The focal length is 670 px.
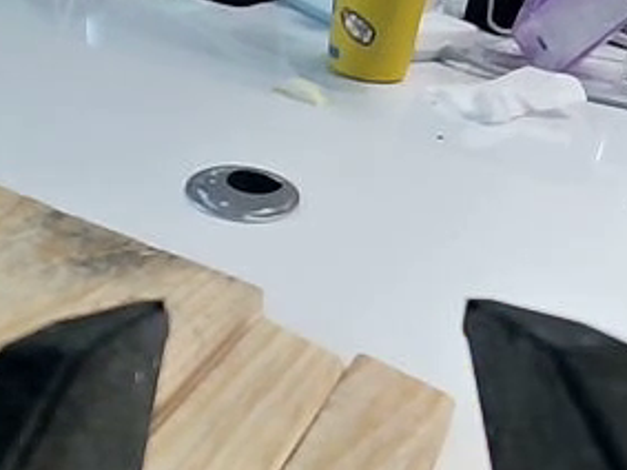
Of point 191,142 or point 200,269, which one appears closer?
point 200,269

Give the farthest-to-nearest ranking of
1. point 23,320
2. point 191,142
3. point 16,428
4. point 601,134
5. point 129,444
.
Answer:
1. point 601,134
2. point 191,142
3. point 23,320
4. point 129,444
5. point 16,428

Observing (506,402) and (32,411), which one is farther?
(506,402)

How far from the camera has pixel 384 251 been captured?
32.0 centimetres

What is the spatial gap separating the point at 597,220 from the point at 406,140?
0.425 ft

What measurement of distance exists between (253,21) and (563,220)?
1.285 feet

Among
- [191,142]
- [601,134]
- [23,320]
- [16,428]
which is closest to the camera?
[16,428]

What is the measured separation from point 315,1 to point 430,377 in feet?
1.75

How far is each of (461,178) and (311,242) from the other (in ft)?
0.44

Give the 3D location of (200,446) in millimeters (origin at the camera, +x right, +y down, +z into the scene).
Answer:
(-30, 56, 172)

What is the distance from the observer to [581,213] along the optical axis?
0.39m

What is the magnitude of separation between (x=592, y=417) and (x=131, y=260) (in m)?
0.19

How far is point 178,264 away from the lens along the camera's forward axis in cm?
23.6

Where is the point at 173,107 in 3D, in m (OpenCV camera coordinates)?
(-0.090, -0.081, 0.438)

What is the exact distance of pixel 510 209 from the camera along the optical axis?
38.1 centimetres

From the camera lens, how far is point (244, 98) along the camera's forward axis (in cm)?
47.1

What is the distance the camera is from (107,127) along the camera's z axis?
1.293 ft

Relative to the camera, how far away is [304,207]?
13.64 inches

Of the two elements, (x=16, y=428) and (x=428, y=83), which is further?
(x=428, y=83)

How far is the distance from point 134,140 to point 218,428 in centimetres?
24.4

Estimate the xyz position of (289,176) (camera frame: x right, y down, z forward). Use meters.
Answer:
(-0.014, -0.032, 0.376)

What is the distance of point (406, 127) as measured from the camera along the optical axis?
1.550 ft

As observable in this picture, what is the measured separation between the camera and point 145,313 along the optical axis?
9.5cm
